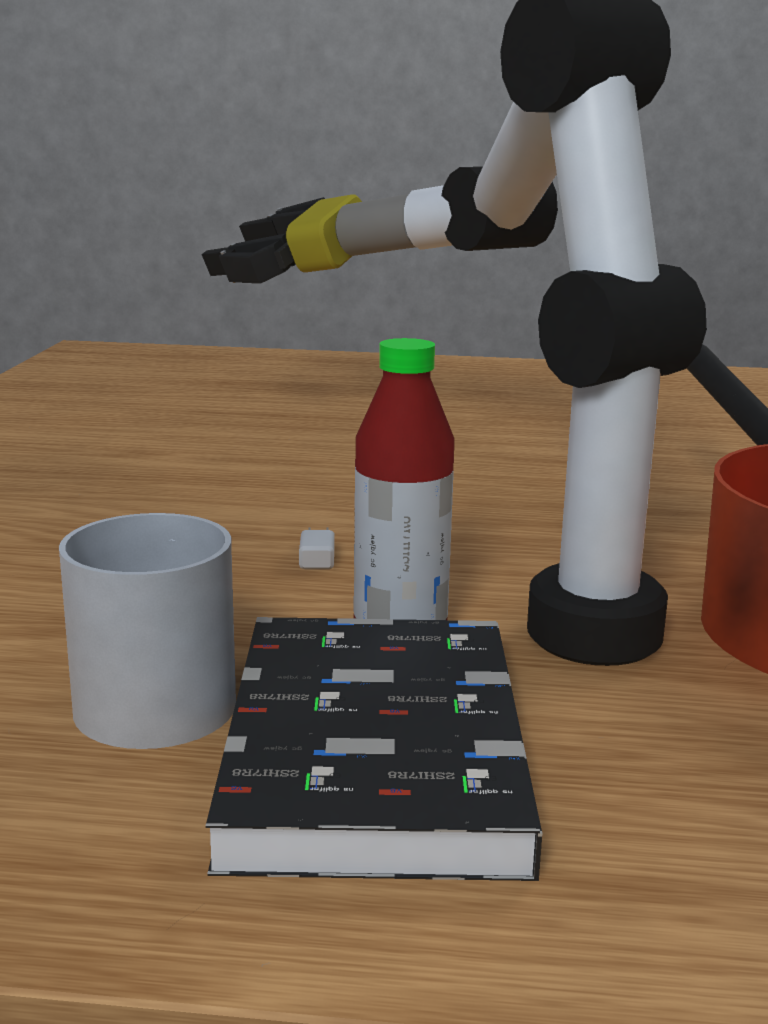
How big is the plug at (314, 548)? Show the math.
Physical span ≈ 2.3 cm
Opposite edges: (299, 548), (334, 548)
Span in pixels = 334 - 299 = 35 px
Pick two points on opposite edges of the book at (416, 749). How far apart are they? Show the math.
Physical span ≈ 13.4 cm
Opposite edges: (225, 746), (524, 751)
Span in pixels = sqrt((524 - 225)^2 + (751 - 746)^2) = 299 px
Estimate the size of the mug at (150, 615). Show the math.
Physical span ≈ 12.3 cm
Opposite edges: (142, 514), (161, 747)
Span in pixels = sqrt((161 - 142)^2 + (747 - 514)^2) = 234 px
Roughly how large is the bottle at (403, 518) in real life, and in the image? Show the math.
Physical span ≈ 15.6 cm
Opposite edges: (402, 619), (406, 338)
Span in pixels = sqrt((406 - 402)^2 + (619 - 338)^2) = 281 px
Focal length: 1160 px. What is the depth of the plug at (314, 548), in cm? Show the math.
Distance from the camera = focal length * physical span / span in pixels = 1160 * 2.3 / 35 = 76.2 cm
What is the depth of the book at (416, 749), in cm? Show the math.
Distance from the camera = focal length * physical span / span in pixels = 1160 * 13.4 / 299 = 52.0 cm
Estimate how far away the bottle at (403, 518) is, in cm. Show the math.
Distance from the camera = focal length * physical span / span in pixels = 1160 * 15.6 / 281 = 64.4 cm
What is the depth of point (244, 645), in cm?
67.0
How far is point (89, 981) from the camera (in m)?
0.42
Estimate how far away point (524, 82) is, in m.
0.61
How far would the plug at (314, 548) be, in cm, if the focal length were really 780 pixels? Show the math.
Distance from the camera = focal length * physical span / span in pixels = 780 * 2.3 / 35 = 51.3 cm
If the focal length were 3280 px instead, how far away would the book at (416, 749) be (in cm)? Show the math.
Distance from the camera = focal length * physical span / span in pixels = 3280 * 13.4 / 299 = 147.0 cm
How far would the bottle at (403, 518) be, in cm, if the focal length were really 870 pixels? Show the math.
Distance from the camera = focal length * physical span / span in pixels = 870 * 15.6 / 281 = 48.3 cm
